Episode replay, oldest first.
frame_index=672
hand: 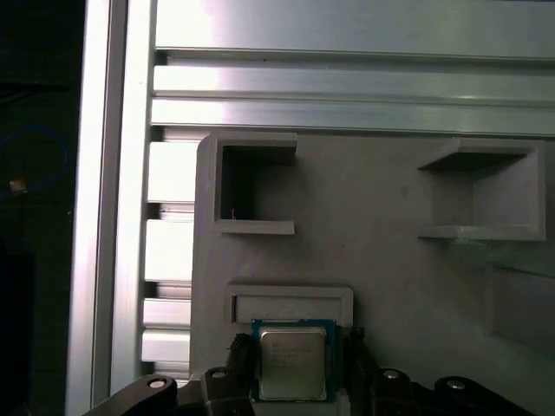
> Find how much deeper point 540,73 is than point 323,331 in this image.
27 millimetres
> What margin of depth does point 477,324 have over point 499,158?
27 millimetres
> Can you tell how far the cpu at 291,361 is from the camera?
150 millimetres
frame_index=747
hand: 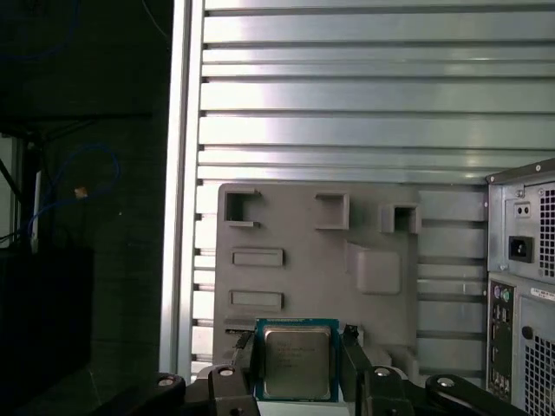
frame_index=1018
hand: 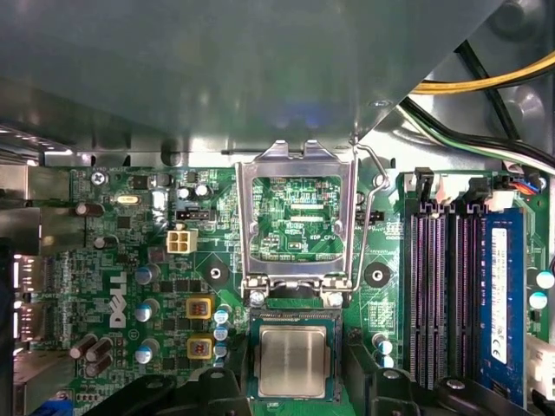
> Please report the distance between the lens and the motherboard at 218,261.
160 millimetres
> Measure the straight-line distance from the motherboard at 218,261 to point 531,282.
142 millimetres
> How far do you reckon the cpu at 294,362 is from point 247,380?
22 millimetres
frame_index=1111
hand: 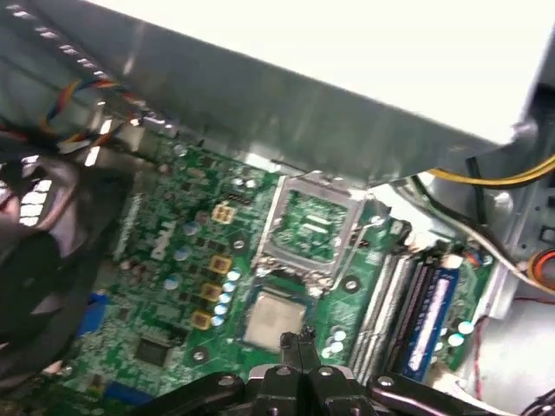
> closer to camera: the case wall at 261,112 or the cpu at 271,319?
the case wall
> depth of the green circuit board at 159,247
220 millimetres
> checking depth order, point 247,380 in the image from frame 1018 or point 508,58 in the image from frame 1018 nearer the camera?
point 247,380 in the image from frame 1018
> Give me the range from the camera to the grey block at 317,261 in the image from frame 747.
374 millimetres
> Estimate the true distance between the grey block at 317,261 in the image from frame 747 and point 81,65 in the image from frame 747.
1411 millimetres
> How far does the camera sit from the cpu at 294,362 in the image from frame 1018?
152 millimetres
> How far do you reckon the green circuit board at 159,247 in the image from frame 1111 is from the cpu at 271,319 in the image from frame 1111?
84 millimetres
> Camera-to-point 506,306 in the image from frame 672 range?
154 millimetres
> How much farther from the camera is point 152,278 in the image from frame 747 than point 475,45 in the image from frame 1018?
1104 millimetres
